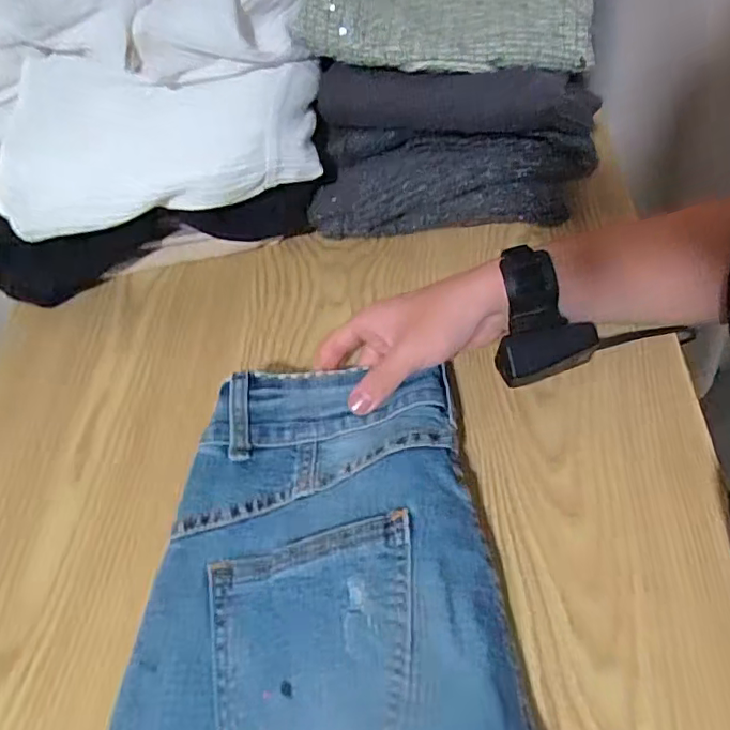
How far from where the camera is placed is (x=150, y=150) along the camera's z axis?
0.53 metres

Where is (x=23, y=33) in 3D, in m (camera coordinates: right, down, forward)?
(-0.263, -0.260, 0.496)

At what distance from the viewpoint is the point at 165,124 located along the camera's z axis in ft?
1.73

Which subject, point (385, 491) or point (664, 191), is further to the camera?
point (664, 191)

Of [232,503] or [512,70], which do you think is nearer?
[232,503]

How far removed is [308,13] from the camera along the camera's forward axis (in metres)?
0.48

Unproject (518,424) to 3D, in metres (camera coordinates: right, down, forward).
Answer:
(0.111, 0.041, 0.432)

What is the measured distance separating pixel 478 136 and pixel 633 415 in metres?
0.26

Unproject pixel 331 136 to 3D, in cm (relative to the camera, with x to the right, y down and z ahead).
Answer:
(-2.9, -21.0, 55.2)

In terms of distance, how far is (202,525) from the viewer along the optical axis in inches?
16.42

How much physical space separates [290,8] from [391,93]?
0.10 meters

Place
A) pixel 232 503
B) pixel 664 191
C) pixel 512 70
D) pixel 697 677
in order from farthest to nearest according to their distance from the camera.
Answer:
pixel 664 191, pixel 512 70, pixel 232 503, pixel 697 677

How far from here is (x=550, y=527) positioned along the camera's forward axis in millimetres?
390

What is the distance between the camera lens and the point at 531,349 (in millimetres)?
408

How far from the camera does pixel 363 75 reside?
0.51 meters

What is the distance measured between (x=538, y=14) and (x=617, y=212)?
0.19 m

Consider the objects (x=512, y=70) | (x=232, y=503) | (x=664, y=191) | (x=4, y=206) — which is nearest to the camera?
(x=232, y=503)

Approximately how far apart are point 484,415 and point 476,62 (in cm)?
28.6

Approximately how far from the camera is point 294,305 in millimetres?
533

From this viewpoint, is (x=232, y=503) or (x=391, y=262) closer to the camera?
(x=232, y=503)

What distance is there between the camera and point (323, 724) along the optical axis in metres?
0.34

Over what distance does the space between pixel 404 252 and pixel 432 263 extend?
2.9 centimetres

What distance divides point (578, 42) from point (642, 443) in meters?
0.33
